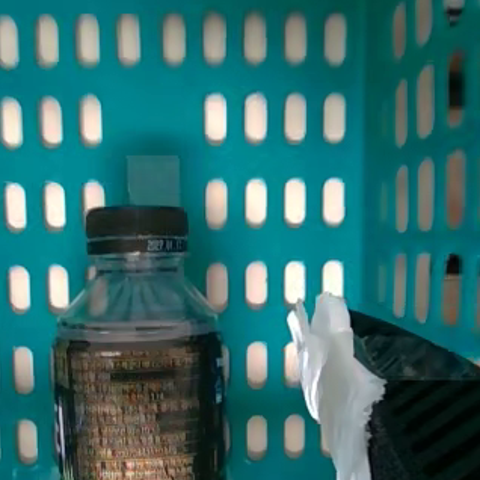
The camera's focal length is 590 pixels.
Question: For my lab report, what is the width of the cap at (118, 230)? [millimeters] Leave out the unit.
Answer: 16

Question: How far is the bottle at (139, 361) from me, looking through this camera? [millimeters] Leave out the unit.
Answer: 208

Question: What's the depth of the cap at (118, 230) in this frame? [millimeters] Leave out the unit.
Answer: 219

